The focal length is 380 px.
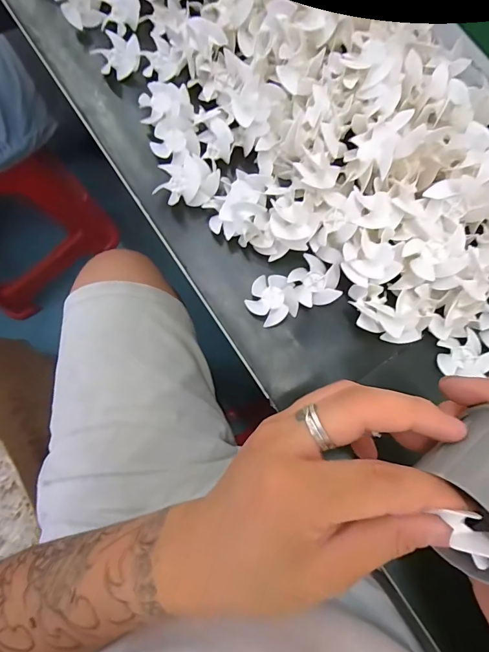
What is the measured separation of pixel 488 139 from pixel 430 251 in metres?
0.102

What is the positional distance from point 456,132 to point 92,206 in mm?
946

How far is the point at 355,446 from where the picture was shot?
0.696ft

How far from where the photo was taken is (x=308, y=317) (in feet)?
1.036

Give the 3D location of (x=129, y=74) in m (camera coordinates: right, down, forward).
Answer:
(-0.105, -0.230, 0.349)

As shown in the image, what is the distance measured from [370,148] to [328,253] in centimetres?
8.1

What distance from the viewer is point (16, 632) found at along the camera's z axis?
0.237m

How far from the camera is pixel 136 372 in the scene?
0.422 meters

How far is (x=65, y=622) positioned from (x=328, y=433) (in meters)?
0.202

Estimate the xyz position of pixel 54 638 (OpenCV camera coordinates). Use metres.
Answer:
(-0.114, 0.188, 0.230)

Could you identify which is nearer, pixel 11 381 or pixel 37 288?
pixel 11 381

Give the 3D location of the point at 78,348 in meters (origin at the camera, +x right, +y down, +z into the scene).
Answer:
(-0.192, 0.026, 0.442)

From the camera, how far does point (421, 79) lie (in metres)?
0.295

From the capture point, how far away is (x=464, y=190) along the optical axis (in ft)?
0.854

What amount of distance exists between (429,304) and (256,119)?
0.651ft

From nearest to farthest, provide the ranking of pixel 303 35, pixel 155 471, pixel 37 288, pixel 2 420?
pixel 303 35 < pixel 155 471 < pixel 2 420 < pixel 37 288

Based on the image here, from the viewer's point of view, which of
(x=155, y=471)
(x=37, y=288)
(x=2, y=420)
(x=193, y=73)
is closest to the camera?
(x=193, y=73)

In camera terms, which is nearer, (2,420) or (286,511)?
(286,511)

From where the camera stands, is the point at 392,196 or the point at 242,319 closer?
the point at 392,196

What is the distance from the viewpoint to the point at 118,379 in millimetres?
420

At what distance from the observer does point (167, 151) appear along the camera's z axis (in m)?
0.324

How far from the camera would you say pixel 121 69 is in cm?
34.8

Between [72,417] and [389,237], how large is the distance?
369 millimetres
